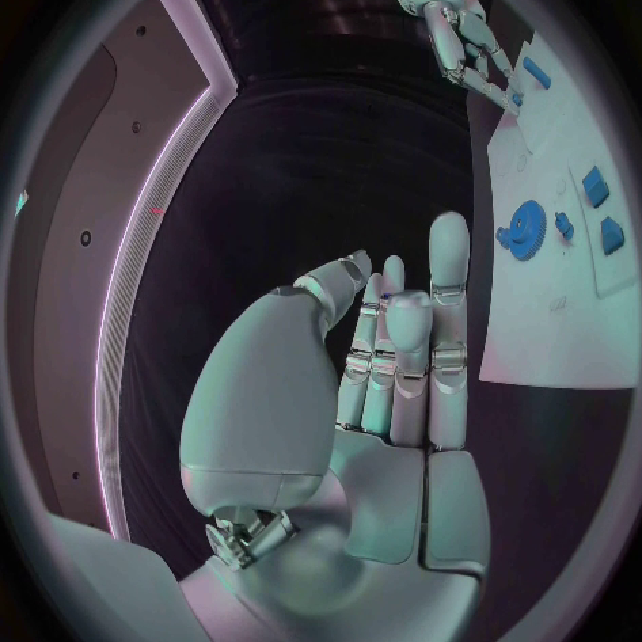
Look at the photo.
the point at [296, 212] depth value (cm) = 66
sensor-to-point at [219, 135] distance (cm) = 85
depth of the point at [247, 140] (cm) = 77
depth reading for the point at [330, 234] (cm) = 62
